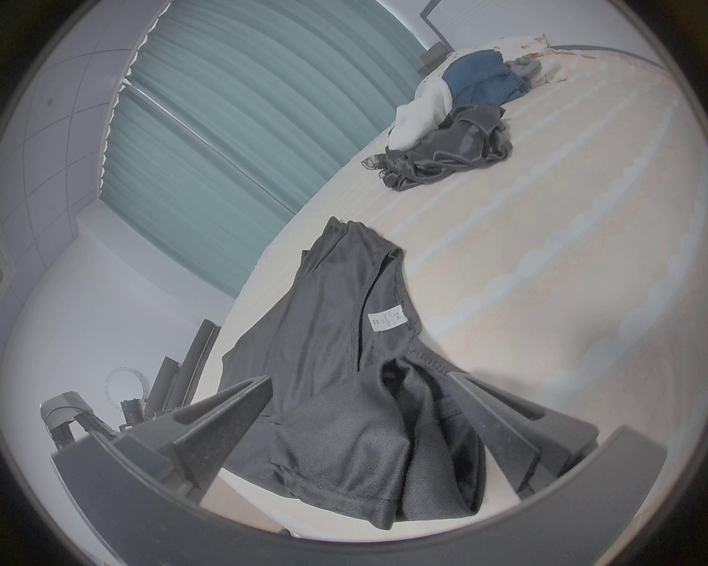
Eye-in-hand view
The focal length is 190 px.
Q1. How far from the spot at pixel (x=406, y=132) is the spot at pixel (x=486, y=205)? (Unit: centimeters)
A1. 22.6 cm

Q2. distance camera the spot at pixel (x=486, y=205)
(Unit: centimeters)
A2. 16.1 cm

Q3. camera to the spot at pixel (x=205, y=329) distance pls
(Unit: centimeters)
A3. 196.7 cm

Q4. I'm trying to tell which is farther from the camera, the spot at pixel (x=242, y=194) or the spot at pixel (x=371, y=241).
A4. The spot at pixel (x=242, y=194)

